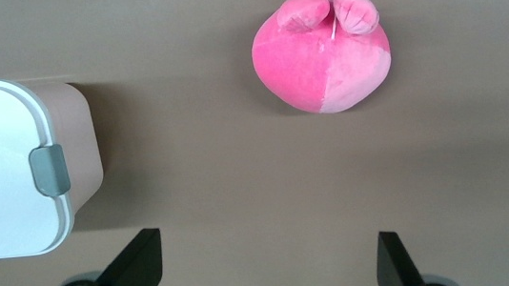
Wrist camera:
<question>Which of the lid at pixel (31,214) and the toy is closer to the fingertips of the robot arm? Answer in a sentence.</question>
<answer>The toy sits closer.</answer>
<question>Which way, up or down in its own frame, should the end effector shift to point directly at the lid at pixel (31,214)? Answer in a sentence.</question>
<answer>It's down in the gripper's frame.</answer>
